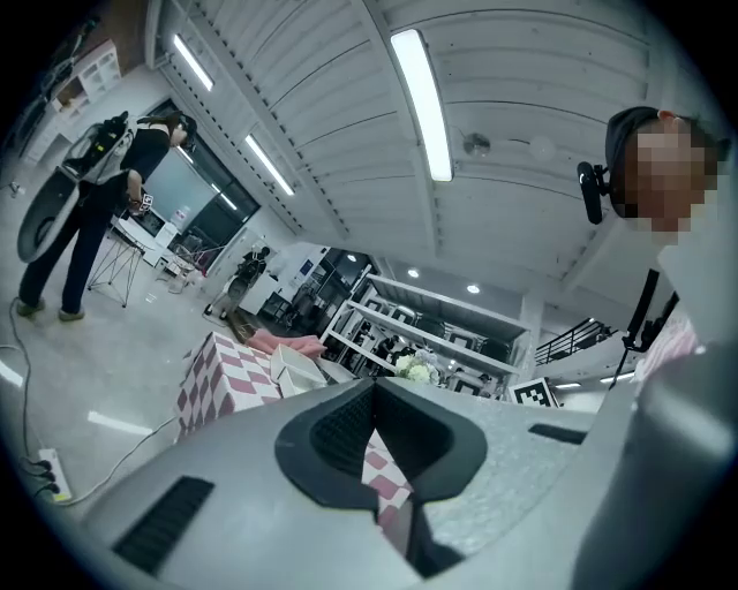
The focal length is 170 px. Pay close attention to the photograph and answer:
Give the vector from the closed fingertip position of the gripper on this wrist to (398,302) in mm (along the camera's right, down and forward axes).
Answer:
(406, 91, 2480)

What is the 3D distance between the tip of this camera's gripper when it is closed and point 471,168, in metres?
2.082

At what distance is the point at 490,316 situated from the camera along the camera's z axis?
59.82 inches

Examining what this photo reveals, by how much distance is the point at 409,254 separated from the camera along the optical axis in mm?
2995

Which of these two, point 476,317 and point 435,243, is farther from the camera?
point 435,243

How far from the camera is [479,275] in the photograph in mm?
2335

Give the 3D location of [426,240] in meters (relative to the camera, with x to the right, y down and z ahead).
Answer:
(0.897, -0.859, 2.700)

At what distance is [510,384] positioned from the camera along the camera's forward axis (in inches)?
54.02

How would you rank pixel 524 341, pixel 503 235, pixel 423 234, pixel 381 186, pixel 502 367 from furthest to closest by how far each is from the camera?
pixel 423 234, pixel 381 186, pixel 503 235, pixel 524 341, pixel 502 367

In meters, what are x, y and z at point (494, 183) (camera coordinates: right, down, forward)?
(1.247, -1.108, 1.376)

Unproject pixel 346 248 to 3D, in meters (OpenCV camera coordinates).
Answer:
(-0.552, -1.014, 3.859)

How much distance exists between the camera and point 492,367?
4.470ft

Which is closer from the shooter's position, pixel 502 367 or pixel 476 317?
pixel 502 367

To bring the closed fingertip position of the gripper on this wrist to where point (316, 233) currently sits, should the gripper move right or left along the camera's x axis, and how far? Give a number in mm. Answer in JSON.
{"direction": "left", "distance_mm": 1453}

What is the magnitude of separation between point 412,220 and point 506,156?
5.036 feet

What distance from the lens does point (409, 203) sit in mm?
2229

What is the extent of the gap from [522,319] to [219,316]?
507.9 cm

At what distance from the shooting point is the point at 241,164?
2934 millimetres

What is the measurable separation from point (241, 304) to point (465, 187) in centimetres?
475.3

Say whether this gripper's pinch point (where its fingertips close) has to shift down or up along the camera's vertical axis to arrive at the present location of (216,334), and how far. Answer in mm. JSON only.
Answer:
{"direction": "down", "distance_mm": 113}

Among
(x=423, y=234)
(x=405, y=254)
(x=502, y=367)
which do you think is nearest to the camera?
(x=502, y=367)

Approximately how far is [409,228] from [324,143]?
178.8 cm

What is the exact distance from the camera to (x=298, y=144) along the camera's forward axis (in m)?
2.078

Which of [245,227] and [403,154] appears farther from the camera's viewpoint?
[245,227]

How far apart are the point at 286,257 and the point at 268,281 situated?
91.8 cm

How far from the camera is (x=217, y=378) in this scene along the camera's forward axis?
38.0 centimetres

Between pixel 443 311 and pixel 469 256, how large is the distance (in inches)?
43.94
